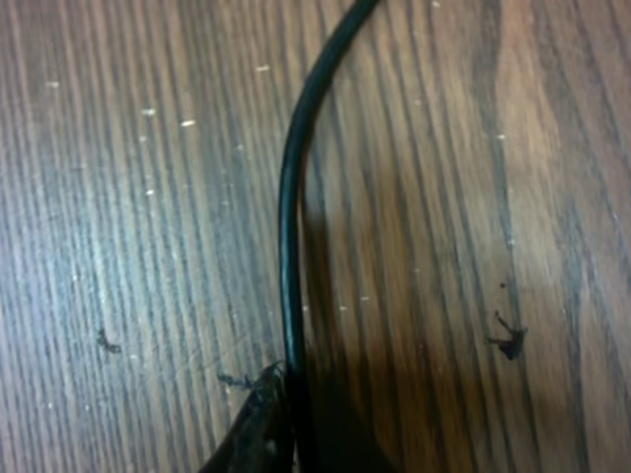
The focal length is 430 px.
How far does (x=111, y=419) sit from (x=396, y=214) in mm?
88

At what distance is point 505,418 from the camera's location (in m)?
0.10

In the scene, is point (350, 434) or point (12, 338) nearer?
point (350, 434)

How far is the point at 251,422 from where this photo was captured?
68mm

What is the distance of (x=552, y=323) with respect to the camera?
3.78 inches

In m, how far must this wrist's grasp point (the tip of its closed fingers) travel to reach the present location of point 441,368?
0.03

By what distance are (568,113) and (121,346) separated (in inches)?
4.73

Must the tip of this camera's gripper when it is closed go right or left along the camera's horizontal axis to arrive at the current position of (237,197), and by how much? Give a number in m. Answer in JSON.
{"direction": "left", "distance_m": 0.018}

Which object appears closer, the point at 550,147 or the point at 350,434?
the point at 350,434

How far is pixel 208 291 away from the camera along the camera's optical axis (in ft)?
0.34

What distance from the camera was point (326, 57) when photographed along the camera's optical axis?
10.1 centimetres

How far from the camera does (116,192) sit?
4.22 inches

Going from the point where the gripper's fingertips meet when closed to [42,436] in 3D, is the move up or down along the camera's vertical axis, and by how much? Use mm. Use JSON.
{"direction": "down", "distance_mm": 18}

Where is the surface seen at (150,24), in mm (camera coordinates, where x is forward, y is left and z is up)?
(107, 42, 54)

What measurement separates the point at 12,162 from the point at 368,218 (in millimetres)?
94

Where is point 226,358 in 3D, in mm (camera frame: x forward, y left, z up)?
(104, 22, -30)

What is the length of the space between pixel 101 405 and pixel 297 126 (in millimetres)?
85

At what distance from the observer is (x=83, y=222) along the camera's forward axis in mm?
108

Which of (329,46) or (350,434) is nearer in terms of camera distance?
(350,434)

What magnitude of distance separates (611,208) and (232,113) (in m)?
0.09

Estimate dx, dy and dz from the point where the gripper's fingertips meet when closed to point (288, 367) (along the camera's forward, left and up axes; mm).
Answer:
(3, 5, 4)

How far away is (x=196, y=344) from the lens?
0.10 m

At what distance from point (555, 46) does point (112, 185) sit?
0.364 feet

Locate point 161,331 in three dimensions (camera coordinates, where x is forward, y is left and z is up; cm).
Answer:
(10.6, 3.8, -2.4)

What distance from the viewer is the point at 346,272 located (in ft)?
0.33
